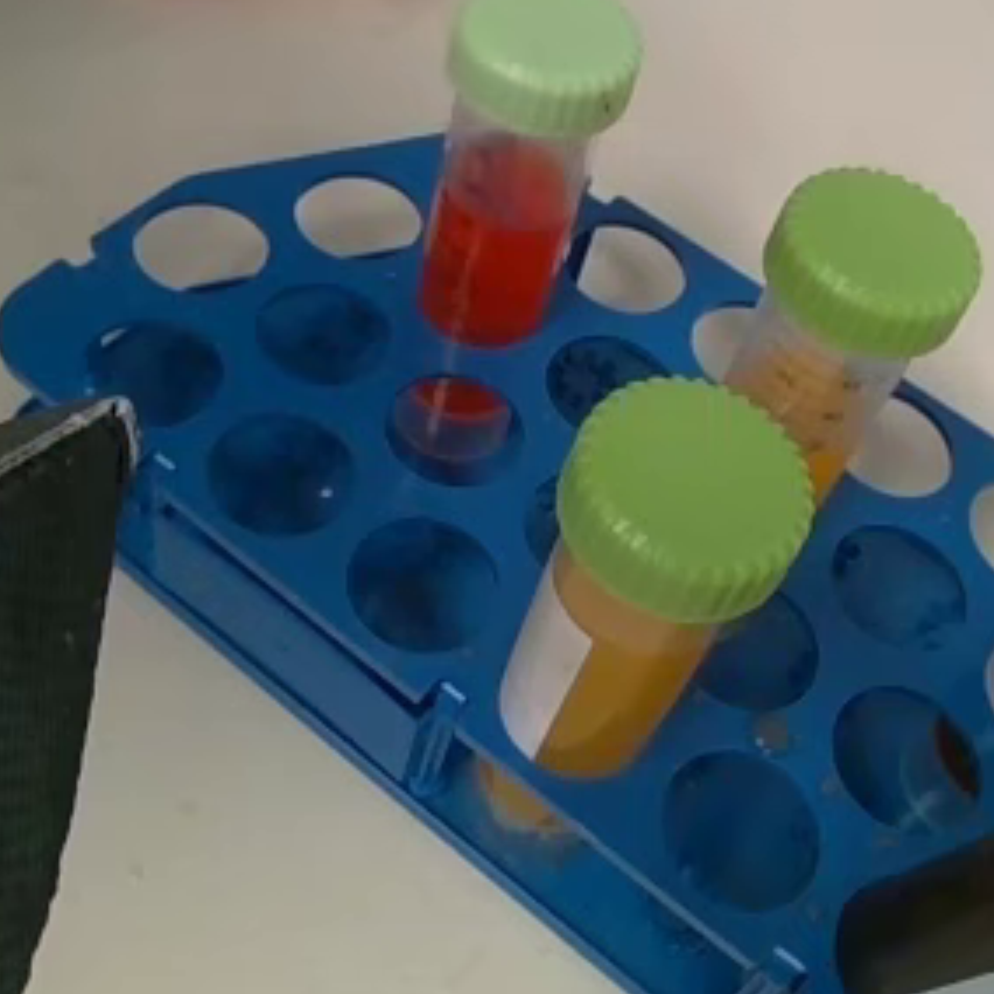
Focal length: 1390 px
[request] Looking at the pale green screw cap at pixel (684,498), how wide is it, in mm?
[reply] 33 mm.
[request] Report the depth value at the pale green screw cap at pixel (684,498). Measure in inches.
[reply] 7.3 in.
